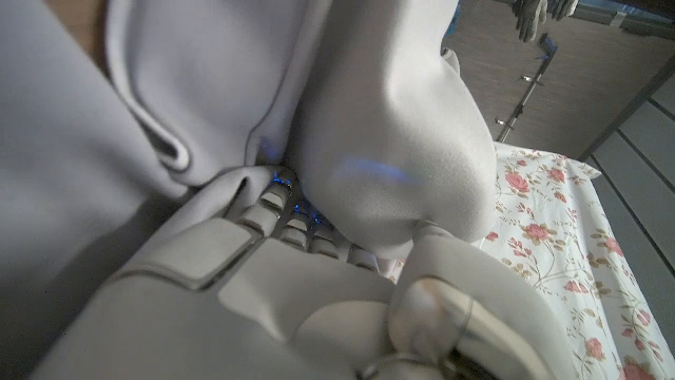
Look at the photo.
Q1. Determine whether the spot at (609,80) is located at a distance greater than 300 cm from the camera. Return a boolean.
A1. false

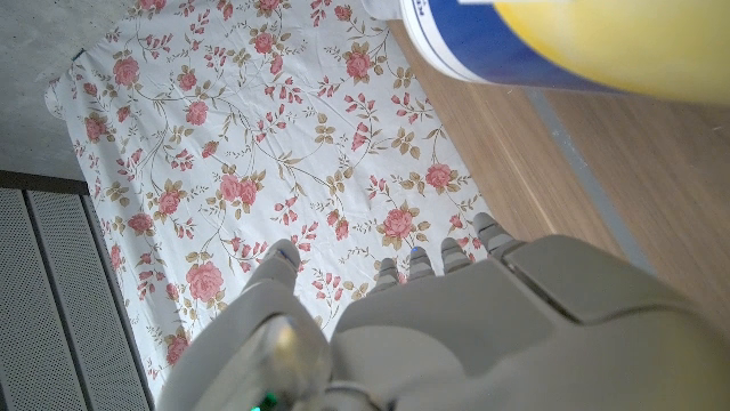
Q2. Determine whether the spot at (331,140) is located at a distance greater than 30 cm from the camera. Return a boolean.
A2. true

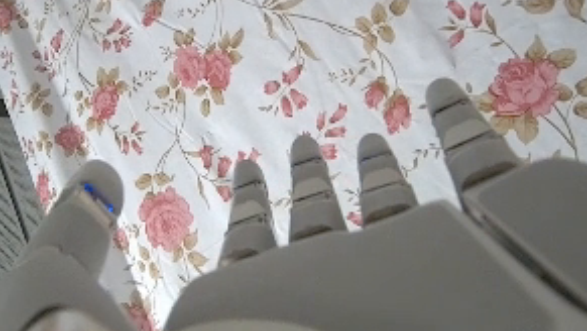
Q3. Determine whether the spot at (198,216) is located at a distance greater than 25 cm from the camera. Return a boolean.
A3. true

